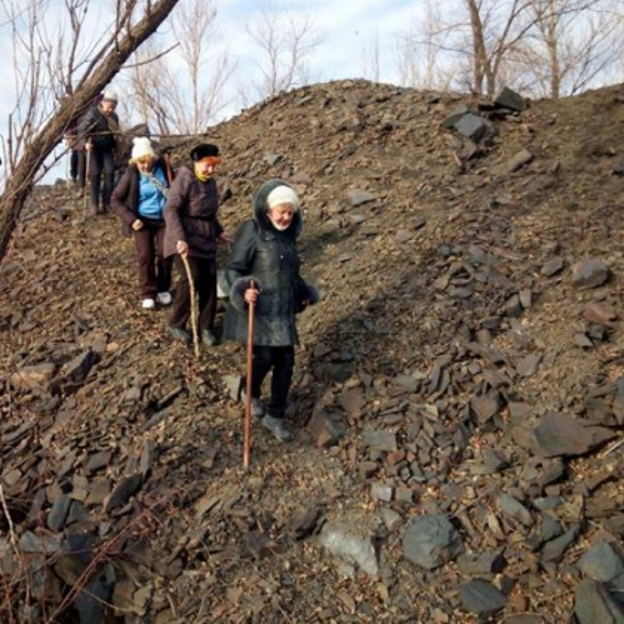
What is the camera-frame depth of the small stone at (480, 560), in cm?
406.6
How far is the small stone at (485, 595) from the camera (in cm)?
386.3
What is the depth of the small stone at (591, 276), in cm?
585.9
